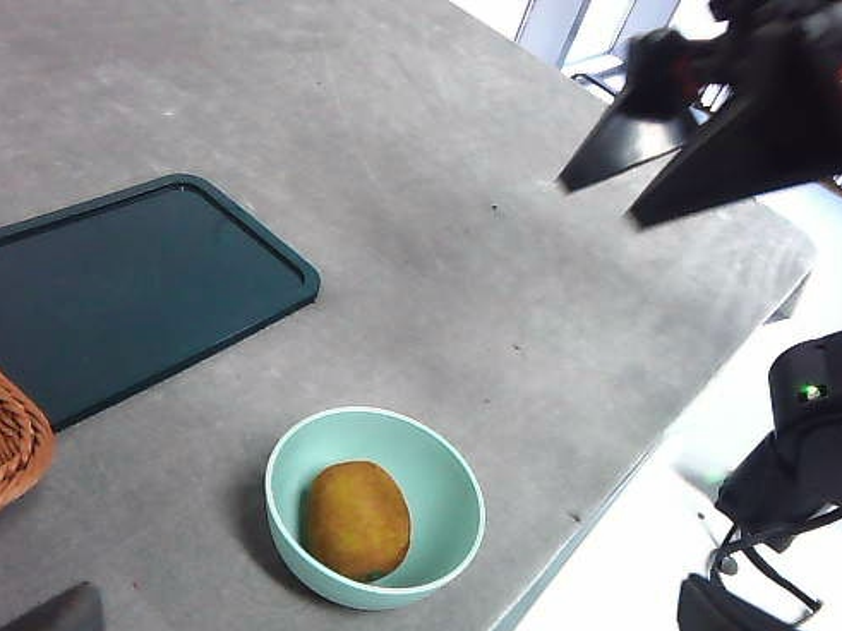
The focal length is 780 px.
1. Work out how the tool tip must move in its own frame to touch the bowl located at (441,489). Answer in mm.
Right by 27 millimeters, down by 129 millimeters and forward by 303 millimeters.
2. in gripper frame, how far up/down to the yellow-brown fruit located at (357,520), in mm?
Down by 126 millimeters.
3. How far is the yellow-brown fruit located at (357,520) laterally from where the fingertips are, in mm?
Left by 20 millimeters.
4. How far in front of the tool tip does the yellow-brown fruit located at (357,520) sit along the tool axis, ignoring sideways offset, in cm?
Approximately 25.9 centimeters.
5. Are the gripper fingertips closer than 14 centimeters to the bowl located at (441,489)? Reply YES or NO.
NO.
